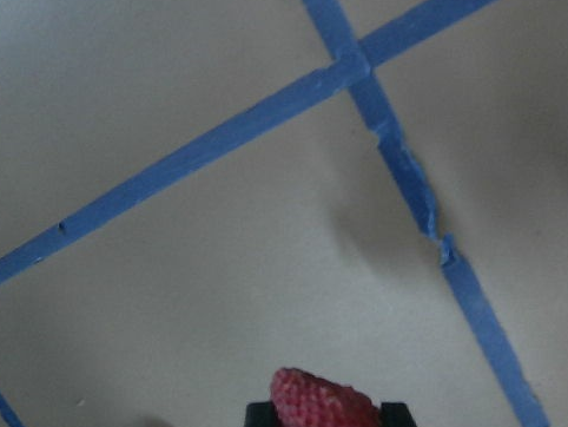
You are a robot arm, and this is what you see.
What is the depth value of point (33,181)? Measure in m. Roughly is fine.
0.23
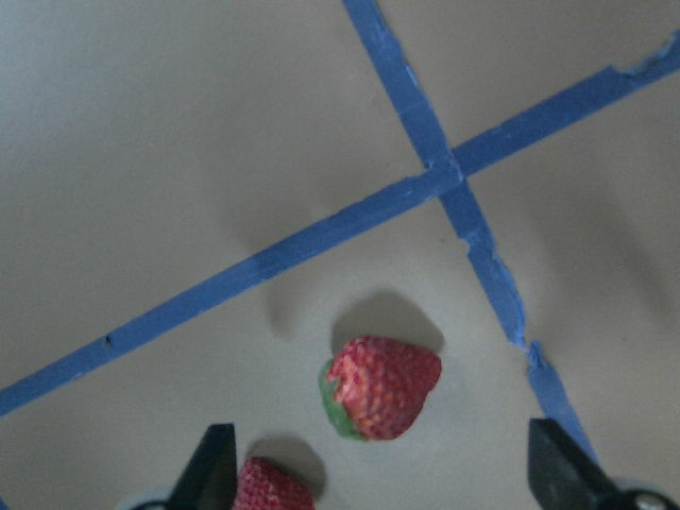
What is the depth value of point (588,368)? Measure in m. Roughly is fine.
0.17
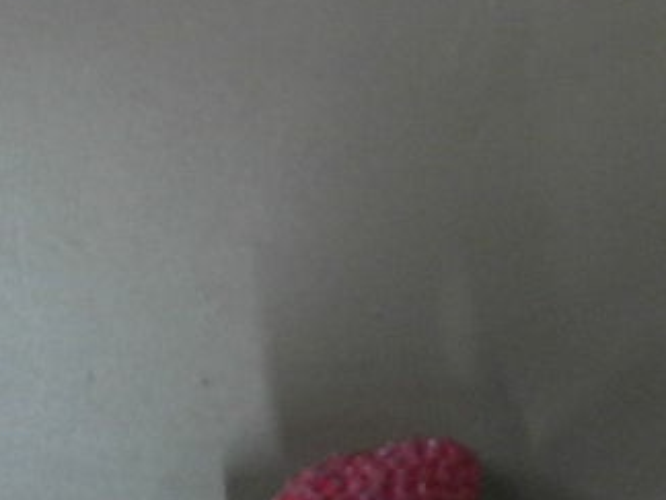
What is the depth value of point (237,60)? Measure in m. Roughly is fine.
0.15
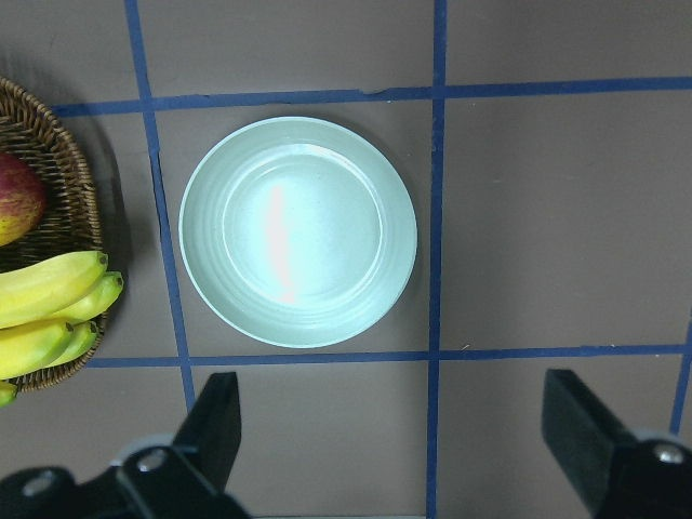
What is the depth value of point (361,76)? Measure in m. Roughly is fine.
0.40
